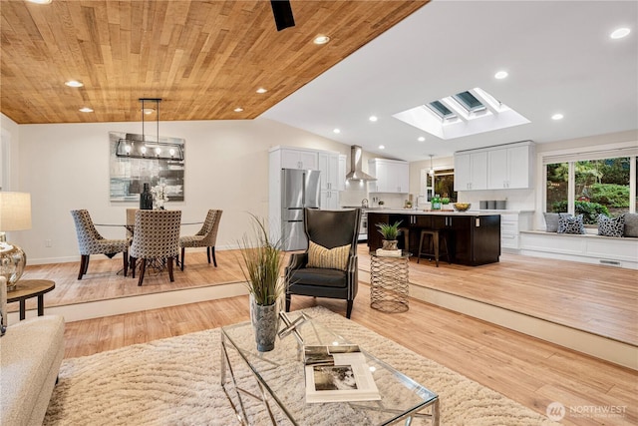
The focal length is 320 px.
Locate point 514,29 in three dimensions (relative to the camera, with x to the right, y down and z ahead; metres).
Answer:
(2.02, -1.89, 3.30)

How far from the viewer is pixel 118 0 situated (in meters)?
2.21

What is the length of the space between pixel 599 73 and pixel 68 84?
621 centimetres

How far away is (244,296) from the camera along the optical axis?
3984mm

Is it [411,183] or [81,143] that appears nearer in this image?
[81,143]

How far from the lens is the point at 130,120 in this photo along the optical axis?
5.50 metres

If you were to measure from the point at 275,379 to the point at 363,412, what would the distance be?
39 cm

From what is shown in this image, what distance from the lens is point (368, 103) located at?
5.57 meters

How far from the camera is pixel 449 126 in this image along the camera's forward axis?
6.73 metres

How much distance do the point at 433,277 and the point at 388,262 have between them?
62 cm

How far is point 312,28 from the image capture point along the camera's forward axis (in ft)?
10.1

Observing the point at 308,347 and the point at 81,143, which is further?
the point at 81,143

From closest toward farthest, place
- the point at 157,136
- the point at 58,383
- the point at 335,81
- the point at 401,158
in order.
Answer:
the point at 58,383 → the point at 335,81 → the point at 157,136 → the point at 401,158

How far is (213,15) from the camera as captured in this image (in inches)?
101

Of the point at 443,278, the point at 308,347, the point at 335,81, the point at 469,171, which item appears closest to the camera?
the point at 308,347

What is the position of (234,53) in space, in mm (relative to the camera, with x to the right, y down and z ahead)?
(-872, -1651, 3312)

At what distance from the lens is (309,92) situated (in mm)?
5387

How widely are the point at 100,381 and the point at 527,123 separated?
260 inches

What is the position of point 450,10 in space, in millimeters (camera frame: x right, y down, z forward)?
(1264, -1952, 3086)

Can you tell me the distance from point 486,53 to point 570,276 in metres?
3.06

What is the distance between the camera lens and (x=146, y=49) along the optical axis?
2.96m

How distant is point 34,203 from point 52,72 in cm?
291

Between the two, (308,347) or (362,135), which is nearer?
(308,347)
